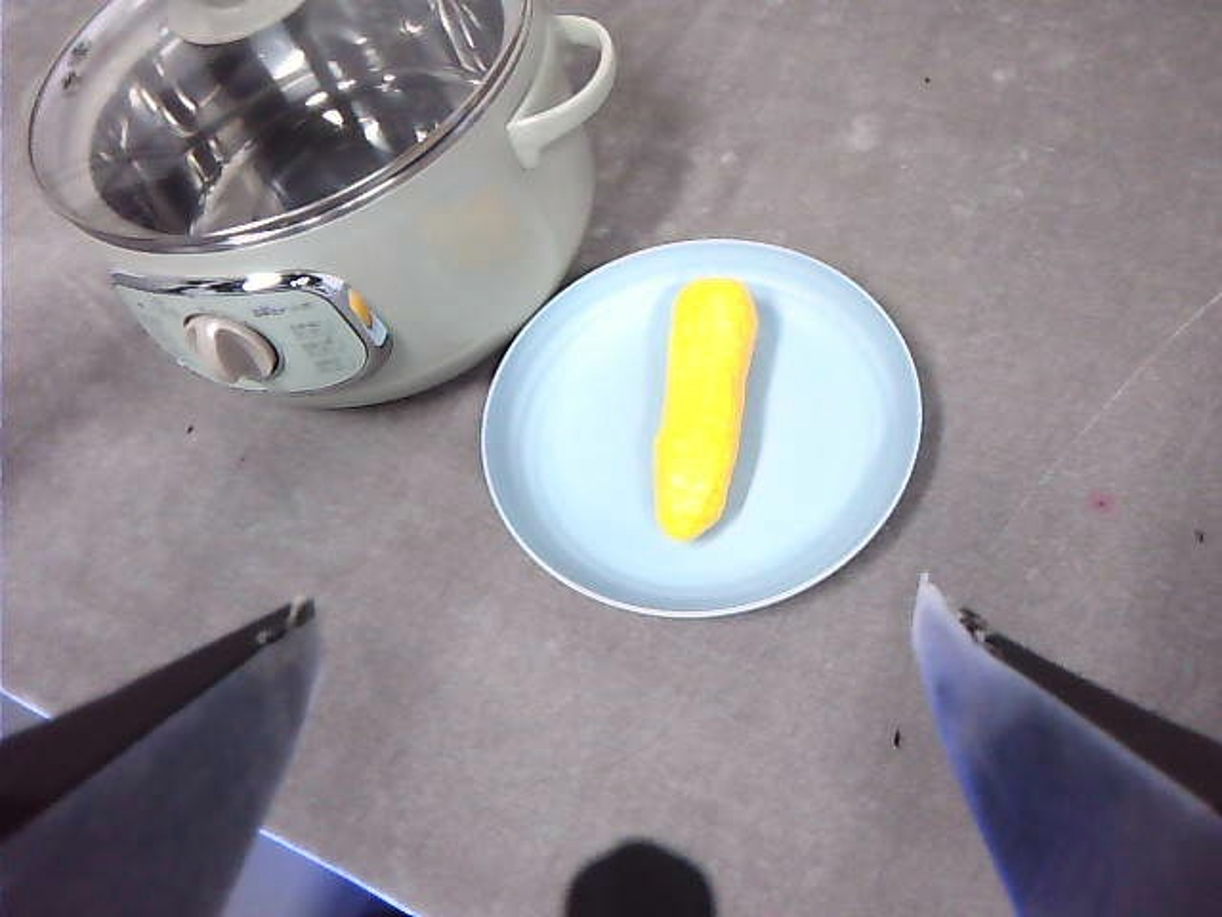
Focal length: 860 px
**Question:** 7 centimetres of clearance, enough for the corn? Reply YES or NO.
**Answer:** YES

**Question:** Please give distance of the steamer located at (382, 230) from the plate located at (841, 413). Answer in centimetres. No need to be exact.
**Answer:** 22 centimetres

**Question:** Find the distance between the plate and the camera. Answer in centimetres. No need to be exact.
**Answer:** 40 centimetres

